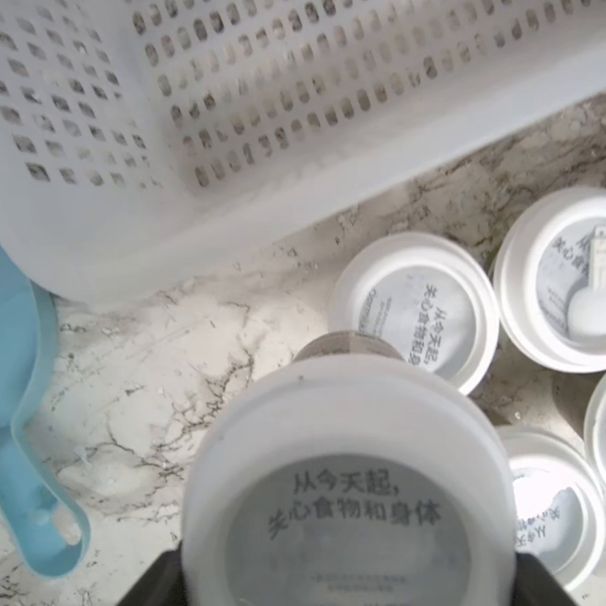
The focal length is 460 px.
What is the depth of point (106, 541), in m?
0.28
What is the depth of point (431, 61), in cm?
24.4
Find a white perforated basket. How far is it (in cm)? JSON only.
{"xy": [174, 101], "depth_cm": 24.4}
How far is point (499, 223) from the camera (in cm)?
25.4
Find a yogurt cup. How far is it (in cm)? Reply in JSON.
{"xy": [411, 295], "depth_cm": 18.3}
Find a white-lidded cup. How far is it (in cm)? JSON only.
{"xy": [539, 269], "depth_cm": 19.1}
